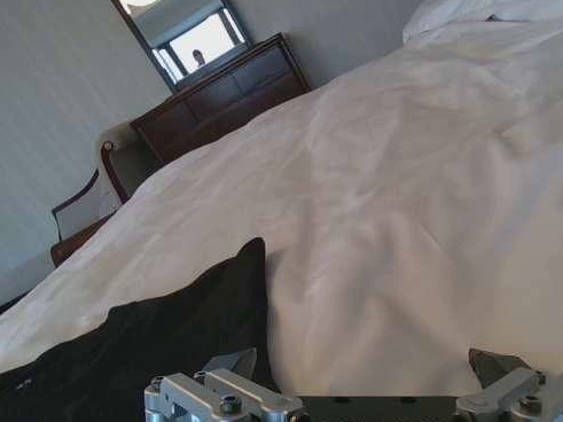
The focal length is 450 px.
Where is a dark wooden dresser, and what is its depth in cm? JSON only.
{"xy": [264, 78], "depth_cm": 288.2}
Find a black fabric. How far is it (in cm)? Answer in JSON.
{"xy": [76, 399], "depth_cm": 33.6}
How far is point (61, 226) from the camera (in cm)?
361.4
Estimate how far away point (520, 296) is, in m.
0.21
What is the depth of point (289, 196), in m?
0.53
